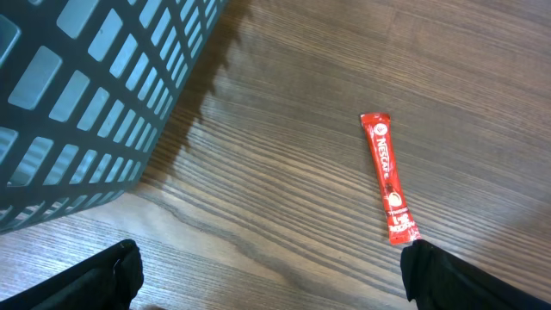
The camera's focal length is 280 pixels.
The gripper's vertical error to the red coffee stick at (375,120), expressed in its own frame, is 3.7 centimeters down.
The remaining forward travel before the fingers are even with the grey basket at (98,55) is 8.6 centimeters.
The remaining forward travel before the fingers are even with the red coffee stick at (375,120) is 24.7 centimeters.
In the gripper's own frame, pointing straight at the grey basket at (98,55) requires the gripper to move up.
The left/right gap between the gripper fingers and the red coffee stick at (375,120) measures 11.8 centimeters to the right.
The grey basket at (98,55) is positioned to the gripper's left.
